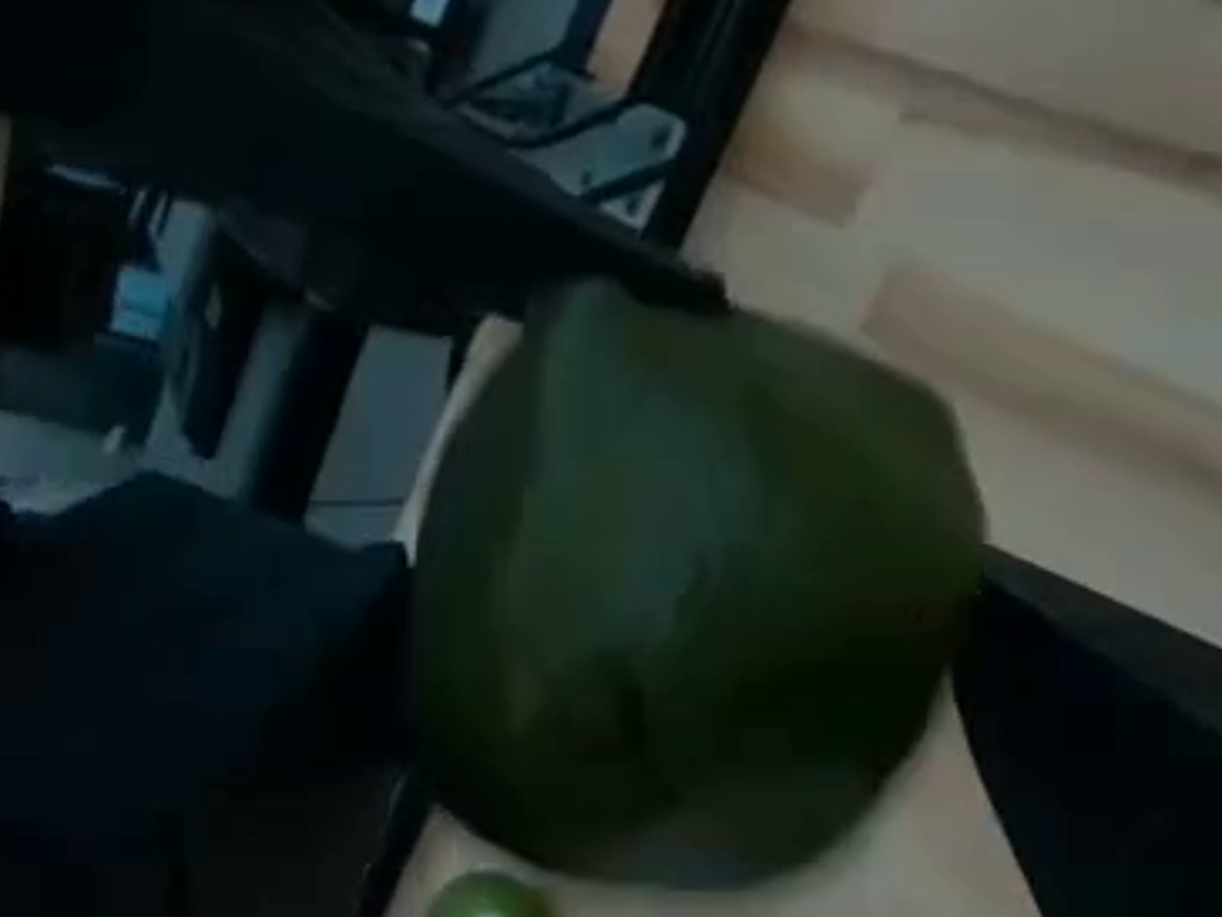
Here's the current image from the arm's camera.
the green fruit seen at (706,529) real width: 4.8 centimetres
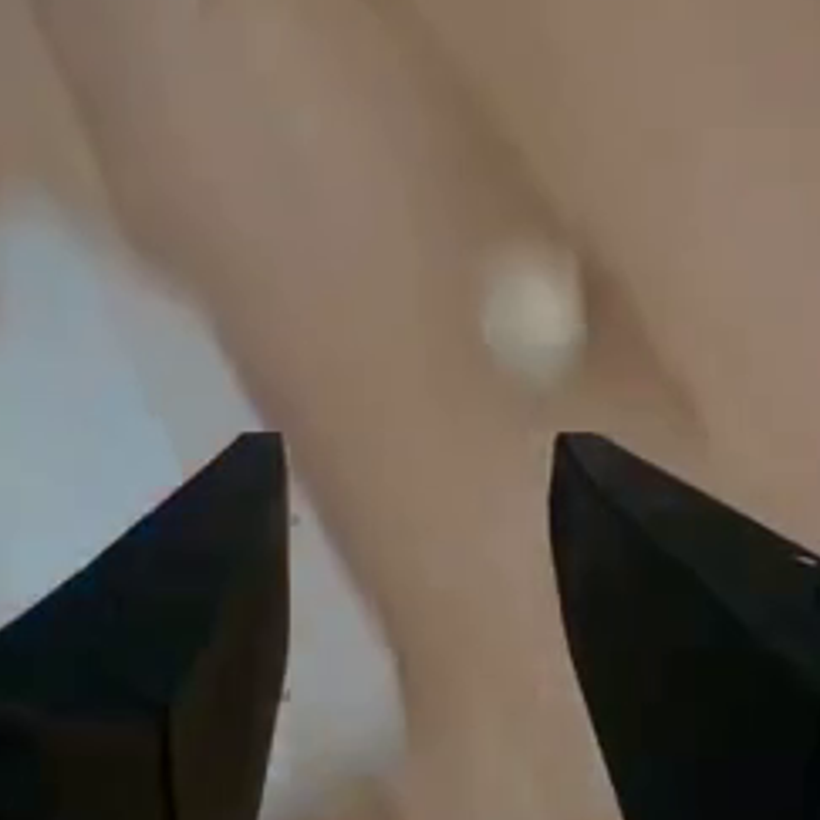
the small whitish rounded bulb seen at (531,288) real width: 3.2 centimetres
